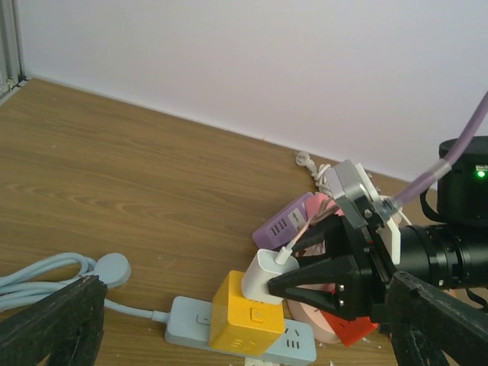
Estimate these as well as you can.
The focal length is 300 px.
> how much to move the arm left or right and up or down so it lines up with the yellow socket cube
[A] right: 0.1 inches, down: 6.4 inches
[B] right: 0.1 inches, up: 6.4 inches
A
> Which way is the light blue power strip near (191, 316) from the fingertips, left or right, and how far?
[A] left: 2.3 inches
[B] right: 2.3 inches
A
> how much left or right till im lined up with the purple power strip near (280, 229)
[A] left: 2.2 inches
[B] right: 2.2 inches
B
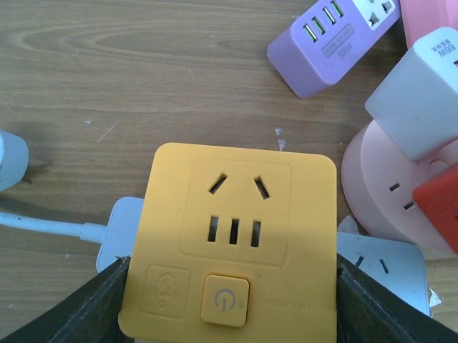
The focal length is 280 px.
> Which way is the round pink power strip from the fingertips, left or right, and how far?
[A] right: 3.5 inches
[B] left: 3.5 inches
A
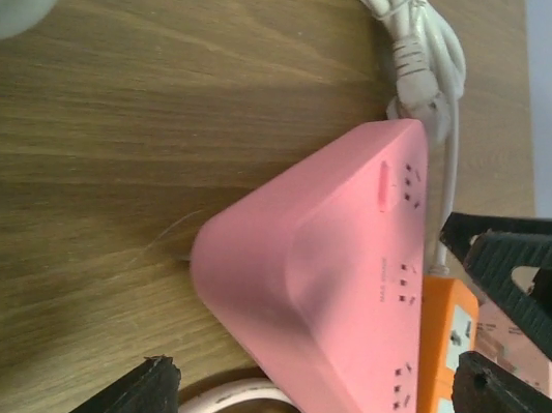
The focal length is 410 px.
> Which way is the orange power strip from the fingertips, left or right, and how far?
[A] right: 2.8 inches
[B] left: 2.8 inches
A
